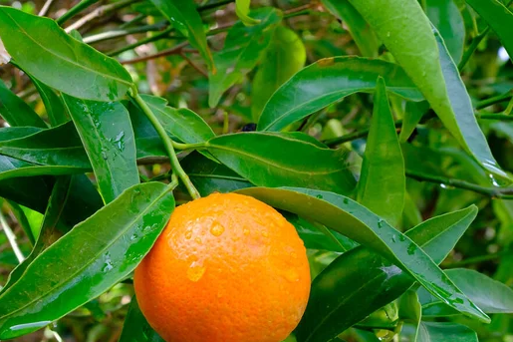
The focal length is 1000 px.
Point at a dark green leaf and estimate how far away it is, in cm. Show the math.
Location: (371, 237)
Edge pixels: (245, 189), (488, 317)
Size in pixels = √((488 - 245)² + (317 - 189)²) = 275 px
Actual size ≈ 9.7 cm
Distance from the camera = focal length · actual size / size in pixels = 1000 · 9.7 / 275 = 35.3 cm
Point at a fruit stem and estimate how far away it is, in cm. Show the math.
Location: (166, 144)
Edge pixels: (133, 88), (196, 197)
Size in pixels = √((196 - 133)² + (197 - 88)²) = 126 px
Actual size ≈ 5.0 cm
Distance from the camera = focal length · actual size / size in pixels = 1000 · 5.0 / 126 = 39.7 cm
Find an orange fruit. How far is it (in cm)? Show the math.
Location: (225, 277)
Edge pixels: (141, 309), (303, 247)
Size in pixels = √((303 - 141)² + (309 - 247)²) = 173 px
Actual size ≈ 6.2 cm
Distance from the camera = focal length · actual size / size in pixels = 1000 · 6.2 / 173 = 35.8 cm
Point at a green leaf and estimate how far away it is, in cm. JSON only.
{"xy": [77, 284], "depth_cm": 33.9}
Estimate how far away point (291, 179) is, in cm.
40.4
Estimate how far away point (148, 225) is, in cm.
35.8
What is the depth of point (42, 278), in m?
0.335
